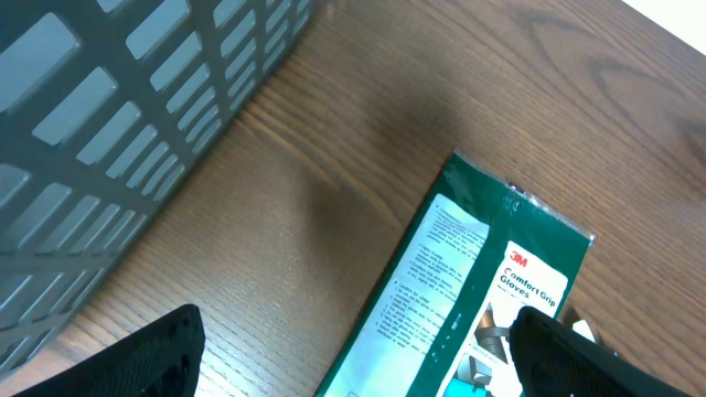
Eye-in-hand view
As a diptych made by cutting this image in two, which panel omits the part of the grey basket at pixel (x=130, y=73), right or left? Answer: right
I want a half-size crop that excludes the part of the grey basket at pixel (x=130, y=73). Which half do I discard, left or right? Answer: left
